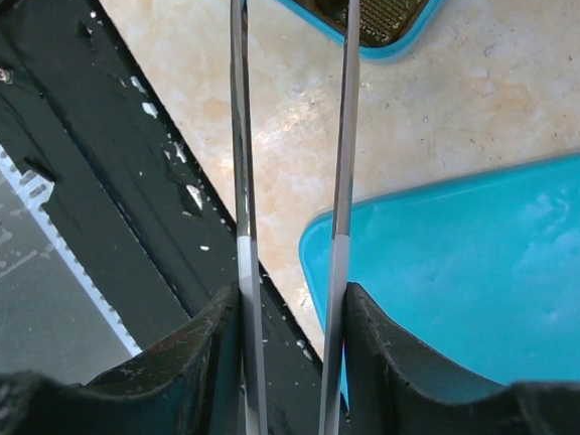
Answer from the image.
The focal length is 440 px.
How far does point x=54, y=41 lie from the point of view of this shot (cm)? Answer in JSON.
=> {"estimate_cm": 28.0}
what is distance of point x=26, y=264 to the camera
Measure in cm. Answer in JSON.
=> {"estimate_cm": 33.1}
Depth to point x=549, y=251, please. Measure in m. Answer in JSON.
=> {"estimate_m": 0.240}
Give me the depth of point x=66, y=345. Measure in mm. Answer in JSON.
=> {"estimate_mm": 346}
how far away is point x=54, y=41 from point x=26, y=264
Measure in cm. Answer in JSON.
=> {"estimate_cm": 16.2}
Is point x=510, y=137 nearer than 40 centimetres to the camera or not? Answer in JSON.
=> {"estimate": true}
